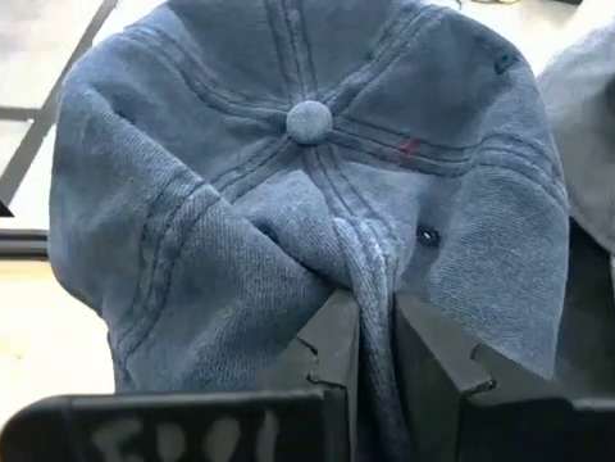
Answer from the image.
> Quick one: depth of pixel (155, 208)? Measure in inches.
4.5 inches
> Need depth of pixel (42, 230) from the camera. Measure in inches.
14.5 inches
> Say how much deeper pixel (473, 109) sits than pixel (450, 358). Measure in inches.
2.7 inches
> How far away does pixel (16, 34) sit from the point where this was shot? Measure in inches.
77.0 inches
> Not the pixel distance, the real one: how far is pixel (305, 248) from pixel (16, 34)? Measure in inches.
95.4 inches
